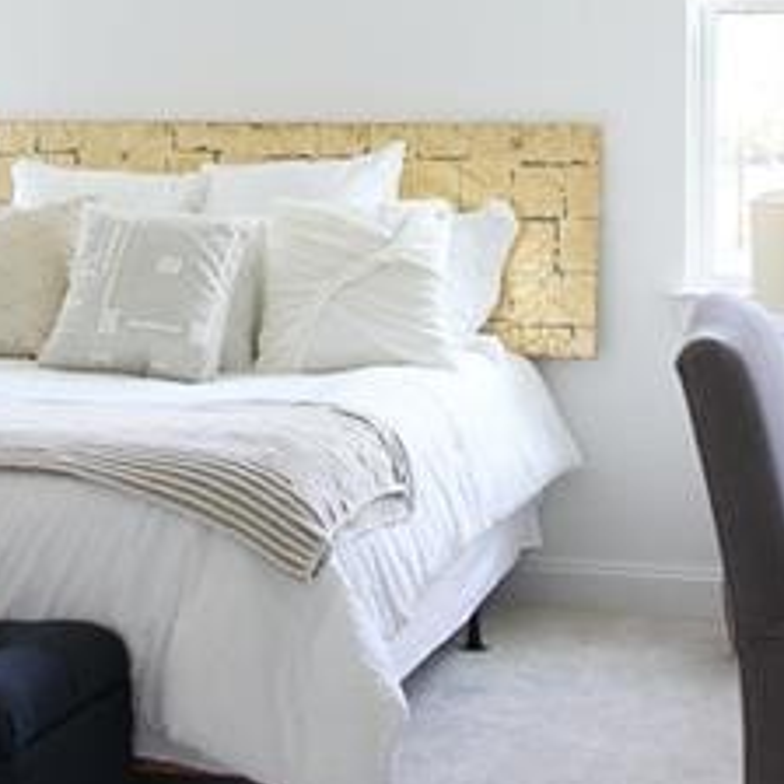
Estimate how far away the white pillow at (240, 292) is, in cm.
464.5
